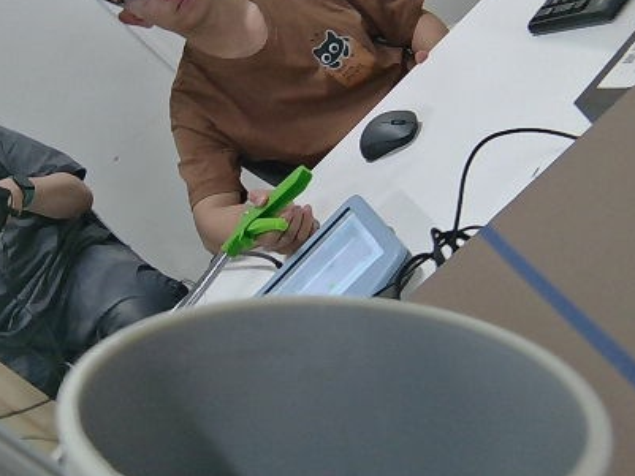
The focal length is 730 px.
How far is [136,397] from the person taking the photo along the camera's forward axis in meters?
0.138

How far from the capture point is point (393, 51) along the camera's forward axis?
141.9 centimetres

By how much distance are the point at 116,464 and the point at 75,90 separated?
2.328 metres

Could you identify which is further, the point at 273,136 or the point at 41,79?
the point at 41,79

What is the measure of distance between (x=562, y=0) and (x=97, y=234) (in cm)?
111.7

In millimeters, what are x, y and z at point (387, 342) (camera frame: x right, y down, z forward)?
(14, 21, 152)

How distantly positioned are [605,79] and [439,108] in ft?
1.326

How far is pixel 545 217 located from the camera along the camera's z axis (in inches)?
20.65

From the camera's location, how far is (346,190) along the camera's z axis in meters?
1.091

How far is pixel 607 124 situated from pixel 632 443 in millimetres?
261

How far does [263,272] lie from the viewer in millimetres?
1092

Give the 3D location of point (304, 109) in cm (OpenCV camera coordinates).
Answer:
(-2.4, -24.5, 139.0)

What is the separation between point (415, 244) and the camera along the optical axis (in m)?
0.840

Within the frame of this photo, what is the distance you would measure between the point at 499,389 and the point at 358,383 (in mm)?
28

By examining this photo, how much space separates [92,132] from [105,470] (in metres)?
2.378

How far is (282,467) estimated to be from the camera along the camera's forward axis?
156 millimetres

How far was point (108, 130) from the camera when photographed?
7.698 feet

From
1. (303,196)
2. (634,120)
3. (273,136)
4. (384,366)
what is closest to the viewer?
(384,366)

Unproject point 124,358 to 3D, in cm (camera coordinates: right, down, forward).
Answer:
(-3.6, 2.2, 13.5)

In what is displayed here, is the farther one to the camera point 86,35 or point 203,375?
point 86,35

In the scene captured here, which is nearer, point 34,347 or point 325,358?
point 325,358

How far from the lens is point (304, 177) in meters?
0.981

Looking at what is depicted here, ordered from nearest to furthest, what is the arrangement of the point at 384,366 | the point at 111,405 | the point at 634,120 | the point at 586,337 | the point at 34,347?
the point at 111,405
the point at 384,366
the point at 586,337
the point at 634,120
the point at 34,347
